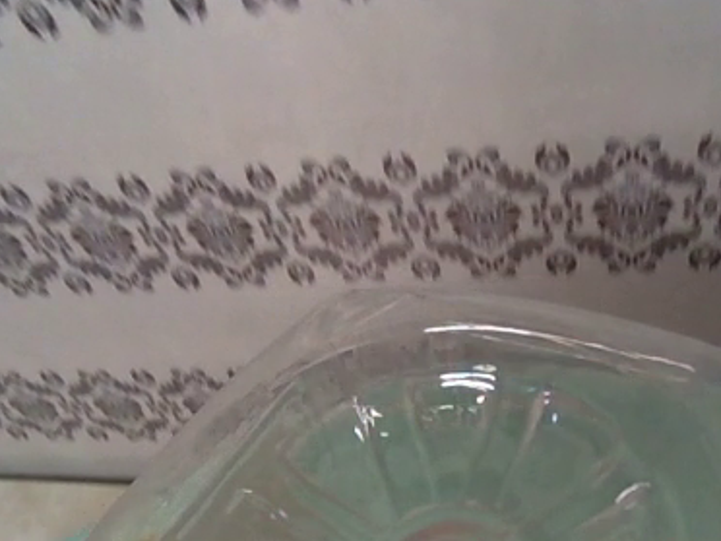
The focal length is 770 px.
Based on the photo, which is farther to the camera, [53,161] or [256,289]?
[256,289]

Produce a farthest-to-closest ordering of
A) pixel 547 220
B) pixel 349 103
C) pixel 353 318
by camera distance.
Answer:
pixel 353 318 > pixel 547 220 > pixel 349 103

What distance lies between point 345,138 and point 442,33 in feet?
0.19

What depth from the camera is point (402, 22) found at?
260 mm

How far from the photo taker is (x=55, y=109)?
315 millimetres

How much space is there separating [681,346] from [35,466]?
435 millimetres

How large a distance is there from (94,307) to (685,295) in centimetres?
29.0

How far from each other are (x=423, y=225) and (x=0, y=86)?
0.17 metres

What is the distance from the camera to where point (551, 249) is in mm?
319

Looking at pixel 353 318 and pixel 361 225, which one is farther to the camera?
pixel 353 318

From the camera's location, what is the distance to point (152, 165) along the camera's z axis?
12.90 inches

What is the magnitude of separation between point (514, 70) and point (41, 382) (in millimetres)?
343

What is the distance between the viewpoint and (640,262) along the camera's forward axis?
1.032 feet

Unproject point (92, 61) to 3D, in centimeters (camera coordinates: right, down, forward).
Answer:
(-9.9, -7.8, 29.5)

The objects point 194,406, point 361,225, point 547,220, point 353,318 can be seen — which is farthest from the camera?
point 194,406

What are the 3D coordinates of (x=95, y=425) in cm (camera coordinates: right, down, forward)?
(-16.5, 9.8, 49.0)

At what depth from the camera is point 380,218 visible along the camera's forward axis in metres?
0.32

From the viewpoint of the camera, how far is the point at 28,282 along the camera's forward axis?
399 millimetres

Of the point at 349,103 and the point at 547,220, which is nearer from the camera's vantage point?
the point at 349,103

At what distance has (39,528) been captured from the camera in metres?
0.51

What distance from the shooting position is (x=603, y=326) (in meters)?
0.34

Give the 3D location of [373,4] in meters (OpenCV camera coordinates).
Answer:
(0.005, -0.088, 0.258)

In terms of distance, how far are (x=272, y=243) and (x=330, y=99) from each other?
0.276ft
